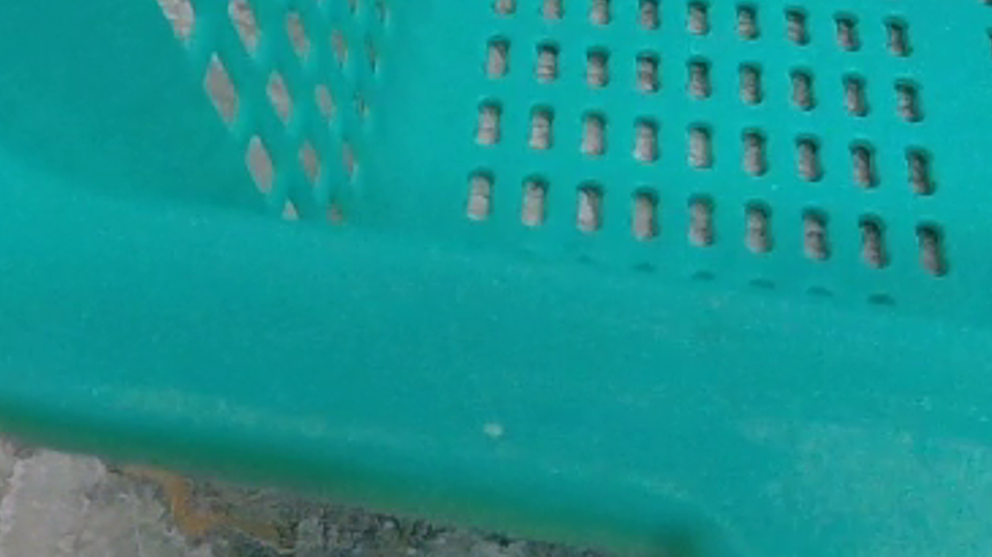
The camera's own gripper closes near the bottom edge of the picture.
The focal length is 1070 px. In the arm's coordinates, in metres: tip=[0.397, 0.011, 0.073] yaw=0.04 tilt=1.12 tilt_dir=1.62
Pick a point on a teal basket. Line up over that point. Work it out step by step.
Teal basket: pixel (525, 14)
Where the gripper would land: (376, 552)
Gap right in the image ~ 0.027 m
Gap up in the image ~ 0.113 m
Image right, in the arm's axes = (cos(yaw), sin(yaw)) = (cos(0.04), sin(0.04)) = (0.999, 0.040)
Image up, in the arm's axes = (-sin(yaw), cos(yaw)) = (-0.040, 0.999)
Move = gap right * image right + gap up * image up = 0.027 * (0.999, 0.040) + 0.113 * (-0.040, 0.999) = (0.022, 0.114) m
New position = tip + move = (0.397, 0.011) + (0.022, 0.114) = (0.419, 0.125) m
Length of the move = sqrt(0.022**2 + 0.114**2) = 0.116 m
Lined up already (within 0.02 m)? 0.116 >= 0.02, so no
